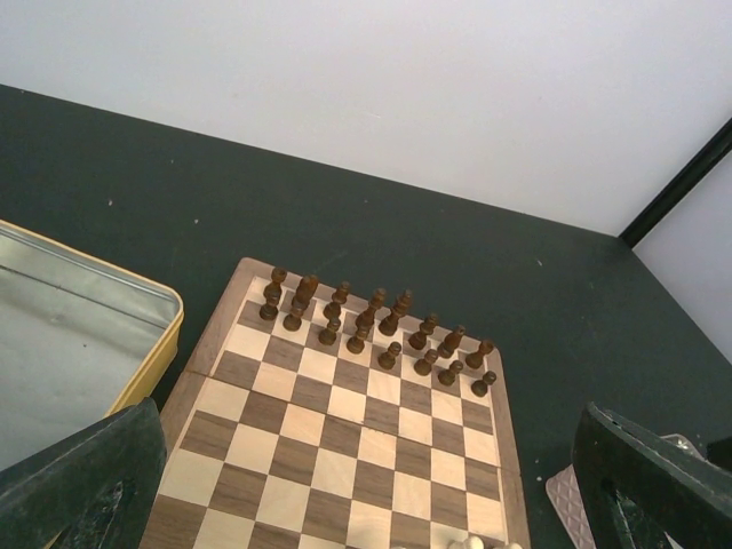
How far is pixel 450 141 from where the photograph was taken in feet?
2.401

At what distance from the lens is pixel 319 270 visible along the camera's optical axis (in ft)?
1.659

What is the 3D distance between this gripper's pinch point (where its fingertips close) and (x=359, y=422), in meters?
0.274

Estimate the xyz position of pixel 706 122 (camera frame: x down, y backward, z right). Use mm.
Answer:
(-279, -795, 608)

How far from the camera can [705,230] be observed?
0.831 m

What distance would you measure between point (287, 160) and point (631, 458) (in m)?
0.632

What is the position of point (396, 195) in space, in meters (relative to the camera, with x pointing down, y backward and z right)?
(-0.129, -0.696, 0.045)

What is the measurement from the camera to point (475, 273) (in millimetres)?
621

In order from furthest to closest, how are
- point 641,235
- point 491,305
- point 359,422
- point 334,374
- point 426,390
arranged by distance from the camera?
point 641,235 → point 491,305 → point 426,390 → point 334,374 → point 359,422

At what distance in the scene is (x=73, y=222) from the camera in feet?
1.395

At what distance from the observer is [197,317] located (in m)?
0.401

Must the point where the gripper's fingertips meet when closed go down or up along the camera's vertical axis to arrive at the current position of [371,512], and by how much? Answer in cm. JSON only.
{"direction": "down", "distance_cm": 13.0}

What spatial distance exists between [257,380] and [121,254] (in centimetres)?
19.2

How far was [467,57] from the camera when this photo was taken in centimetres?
63.9

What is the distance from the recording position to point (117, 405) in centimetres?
27.0

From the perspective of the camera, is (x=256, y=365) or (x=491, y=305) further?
(x=491, y=305)

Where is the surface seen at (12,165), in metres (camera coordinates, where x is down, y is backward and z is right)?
(-0.115, -0.449, -0.360)

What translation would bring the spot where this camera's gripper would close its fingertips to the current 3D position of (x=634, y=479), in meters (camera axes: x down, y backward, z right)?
(0.000, 0.022, 0.044)

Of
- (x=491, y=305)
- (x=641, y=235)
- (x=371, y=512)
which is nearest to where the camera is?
(x=371, y=512)

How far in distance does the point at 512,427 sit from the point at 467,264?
248 millimetres

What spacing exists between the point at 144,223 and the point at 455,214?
46.0 cm

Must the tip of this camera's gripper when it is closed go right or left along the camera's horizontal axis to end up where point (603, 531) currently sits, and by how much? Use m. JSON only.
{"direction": "right", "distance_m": 0.044}

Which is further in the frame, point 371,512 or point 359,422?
point 359,422

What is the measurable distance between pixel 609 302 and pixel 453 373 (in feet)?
1.399

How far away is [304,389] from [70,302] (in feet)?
0.664

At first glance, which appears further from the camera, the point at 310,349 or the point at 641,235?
the point at 641,235

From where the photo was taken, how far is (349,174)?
0.691m
